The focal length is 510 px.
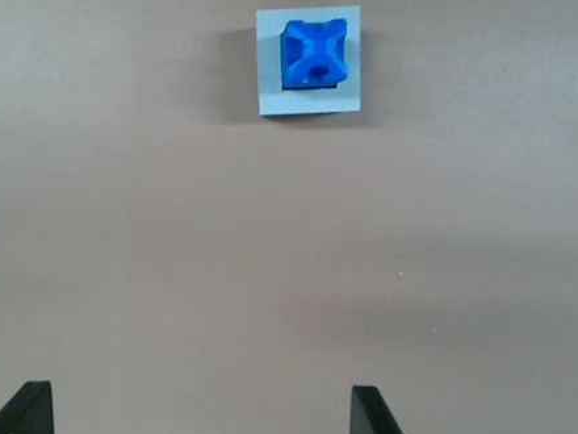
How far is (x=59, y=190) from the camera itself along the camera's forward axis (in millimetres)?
524

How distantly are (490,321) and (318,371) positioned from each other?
203 mm

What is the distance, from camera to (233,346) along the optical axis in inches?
22.60

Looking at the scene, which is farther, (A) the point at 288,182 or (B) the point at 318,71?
(A) the point at 288,182

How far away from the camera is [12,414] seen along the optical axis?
11.2 centimetres

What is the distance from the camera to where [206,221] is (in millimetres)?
546

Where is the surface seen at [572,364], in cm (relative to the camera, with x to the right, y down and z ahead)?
(32.5, 17.1, 61.5)

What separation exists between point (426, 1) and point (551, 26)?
0.133m

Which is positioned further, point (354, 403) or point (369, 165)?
point (369, 165)

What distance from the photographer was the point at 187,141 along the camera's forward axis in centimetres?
52.8

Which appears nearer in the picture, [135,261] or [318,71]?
[318,71]

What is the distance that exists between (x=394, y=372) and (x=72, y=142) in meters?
0.442

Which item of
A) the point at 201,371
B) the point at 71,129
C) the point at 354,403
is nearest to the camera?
the point at 354,403

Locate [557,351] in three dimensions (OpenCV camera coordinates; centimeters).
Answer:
(30.7, 15.5, 61.0)

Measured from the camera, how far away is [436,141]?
553 mm

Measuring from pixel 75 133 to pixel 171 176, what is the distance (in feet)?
0.364

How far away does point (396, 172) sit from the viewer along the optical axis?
1.820 feet

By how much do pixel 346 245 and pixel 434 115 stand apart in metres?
0.166

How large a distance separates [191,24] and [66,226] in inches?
9.97

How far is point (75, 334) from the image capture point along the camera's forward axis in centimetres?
55.5

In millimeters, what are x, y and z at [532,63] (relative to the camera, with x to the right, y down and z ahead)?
(253, -160, 547)

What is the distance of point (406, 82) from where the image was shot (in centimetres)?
53.8

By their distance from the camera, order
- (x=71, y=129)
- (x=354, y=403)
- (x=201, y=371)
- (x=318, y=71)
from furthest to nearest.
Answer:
1. (x=201, y=371)
2. (x=71, y=129)
3. (x=318, y=71)
4. (x=354, y=403)
